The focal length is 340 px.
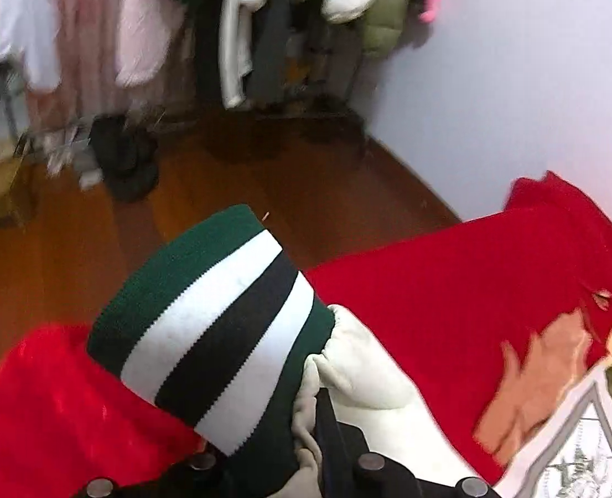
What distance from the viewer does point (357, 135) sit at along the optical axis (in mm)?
1588

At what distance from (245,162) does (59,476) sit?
1.22 metres

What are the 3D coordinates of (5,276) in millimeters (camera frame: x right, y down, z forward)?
(-921, 38, 736)

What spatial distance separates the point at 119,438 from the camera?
0.18 meters

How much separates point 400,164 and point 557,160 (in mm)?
752

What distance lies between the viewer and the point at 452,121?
3.812 ft

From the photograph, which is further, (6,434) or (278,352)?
(6,434)

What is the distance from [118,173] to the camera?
1.03 meters

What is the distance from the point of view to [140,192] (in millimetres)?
1024

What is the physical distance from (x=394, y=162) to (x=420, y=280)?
1260 millimetres

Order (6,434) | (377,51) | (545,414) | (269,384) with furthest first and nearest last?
(377,51)
(545,414)
(6,434)
(269,384)

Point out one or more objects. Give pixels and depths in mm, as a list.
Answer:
- red blanket (475, 308): 349 mm

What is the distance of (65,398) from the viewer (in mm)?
186

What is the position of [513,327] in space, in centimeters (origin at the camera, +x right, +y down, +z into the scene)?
(25.6, 8.4, 34.8)

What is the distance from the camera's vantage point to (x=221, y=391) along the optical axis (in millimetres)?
75

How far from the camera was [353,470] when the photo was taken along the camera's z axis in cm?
6.7

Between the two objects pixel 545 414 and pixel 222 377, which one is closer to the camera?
pixel 222 377

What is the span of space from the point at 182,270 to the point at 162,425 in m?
0.18
